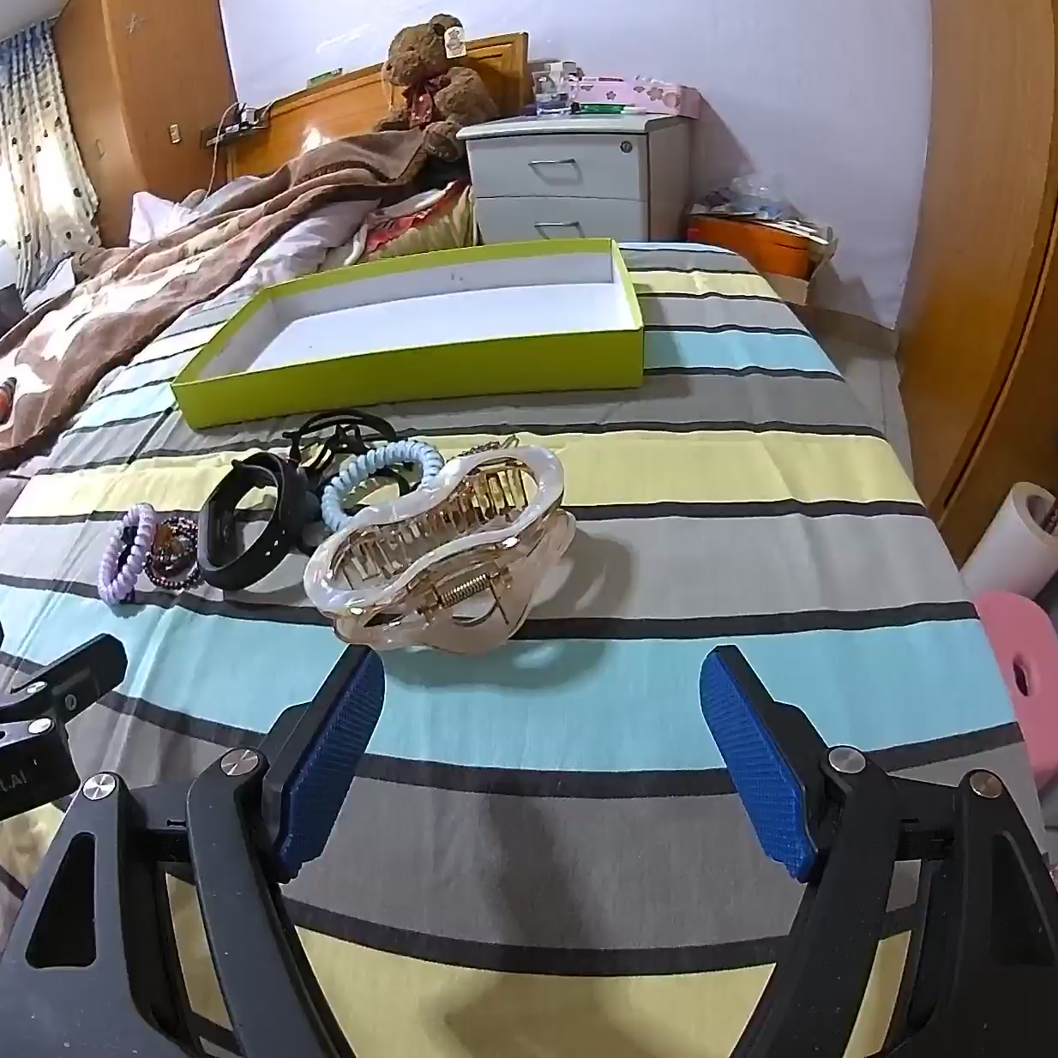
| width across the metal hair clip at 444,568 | 7.9cm. |
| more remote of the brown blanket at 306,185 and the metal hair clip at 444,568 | The brown blanket. |
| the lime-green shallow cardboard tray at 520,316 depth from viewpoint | 32.5cm. |
